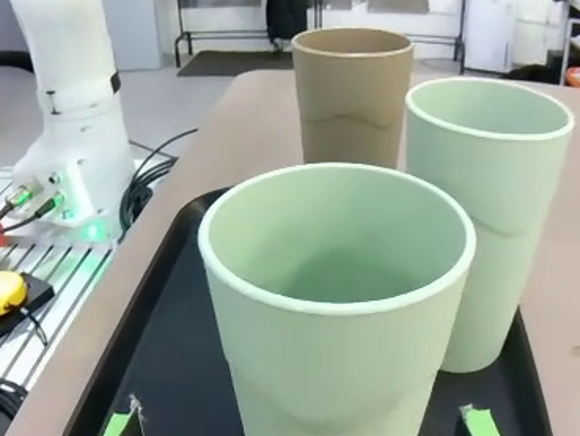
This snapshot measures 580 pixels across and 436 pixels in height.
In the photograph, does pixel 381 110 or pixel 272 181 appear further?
pixel 381 110

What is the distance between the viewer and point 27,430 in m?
0.29

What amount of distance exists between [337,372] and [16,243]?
689 millimetres

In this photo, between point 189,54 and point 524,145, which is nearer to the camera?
point 524,145

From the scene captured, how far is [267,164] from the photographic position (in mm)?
581

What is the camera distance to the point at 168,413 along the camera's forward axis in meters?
0.31

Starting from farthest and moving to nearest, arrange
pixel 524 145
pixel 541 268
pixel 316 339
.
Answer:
pixel 541 268 > pixel 524 145 > pixel 316 339

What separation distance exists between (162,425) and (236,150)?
0.37m

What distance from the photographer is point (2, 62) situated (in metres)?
0.68

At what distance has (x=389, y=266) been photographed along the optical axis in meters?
0.22

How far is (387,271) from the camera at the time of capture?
0.22 m

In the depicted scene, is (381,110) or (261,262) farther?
(381,110)

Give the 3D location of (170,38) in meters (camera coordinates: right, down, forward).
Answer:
(-0.877, -1.337, 4.017)

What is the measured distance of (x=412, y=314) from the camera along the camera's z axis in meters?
0.15

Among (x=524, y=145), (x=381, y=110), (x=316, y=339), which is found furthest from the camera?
(x=381, y=110)

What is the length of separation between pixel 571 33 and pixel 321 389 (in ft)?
11.41

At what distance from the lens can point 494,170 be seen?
0.24 metres

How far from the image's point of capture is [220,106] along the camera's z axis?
2.435 feet

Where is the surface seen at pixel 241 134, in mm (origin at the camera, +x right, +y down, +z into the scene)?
(-56, -97, 653)

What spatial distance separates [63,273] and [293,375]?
1.935 ft

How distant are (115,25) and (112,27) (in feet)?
0.09

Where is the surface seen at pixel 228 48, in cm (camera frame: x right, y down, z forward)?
(-46.0, -129.1, 417.0)

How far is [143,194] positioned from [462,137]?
575mm
